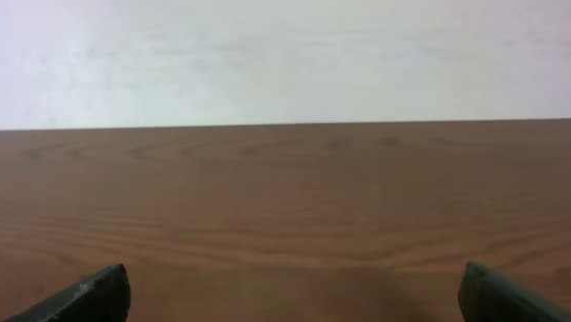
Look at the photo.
What depth would a depth sensor at the camera report for the white wall @ column 295, row 45?
[1] 35.0 centimeters
[2] 55.5 centimeters
=> 2
What is the distance between the camera and pixel column 513, row 311?
[1] 7.2 centimeters
[2] 25.6 centimeters
[3] 10.9 centimeters
[4] 16.7 centimeters
=> 1
Let me know the depth of pixel column 349, row 211.
[1] 9.1 centimeters
[2] 81.0 centimeters
[3] 18.9 centimeters
[4] 39.1 centimeters
=> 4
Depth to pixel column 176, row 55, please.
[1] 58.5 centimeters
[2] 113.3 centimeters
[3] 219.3 centimeters
=> 1
What's the z-distance of pixel column 279, row 49 from the camera?
[1] 112.6 centimeters
[2] 454.8 centimeters
[3] 226.3 centimeters
[4] 56.0 centimeters
=> 4
